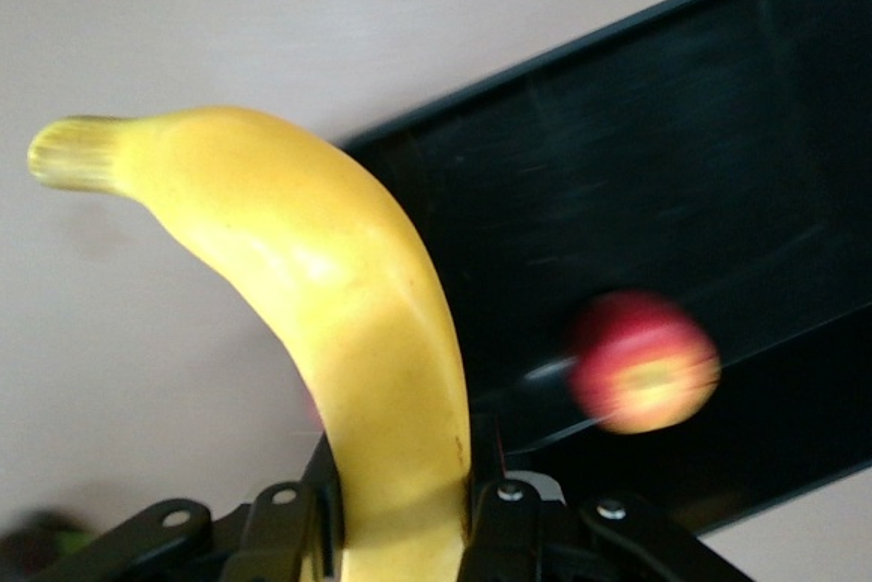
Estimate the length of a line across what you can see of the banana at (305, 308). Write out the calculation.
Real size ≈ 11.3 cm
Edges: (158, 114), (463, 515)
Size in the image = √((463 − 158)² + (515 − 114)²) = 504 px
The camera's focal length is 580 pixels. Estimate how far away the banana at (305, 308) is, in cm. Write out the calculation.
Distance from the camera = focal length × real size / size in the image = 580 × 11.3 / 504 = 13.0 cm
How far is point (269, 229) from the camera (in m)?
0.116
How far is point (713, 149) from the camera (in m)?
0.329
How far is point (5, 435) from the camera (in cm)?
33.7
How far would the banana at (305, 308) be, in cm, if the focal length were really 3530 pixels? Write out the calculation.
Distance from the camera = focal length × real size / size in the image = 3530 × 11.3 / 504 = 79.1 cm
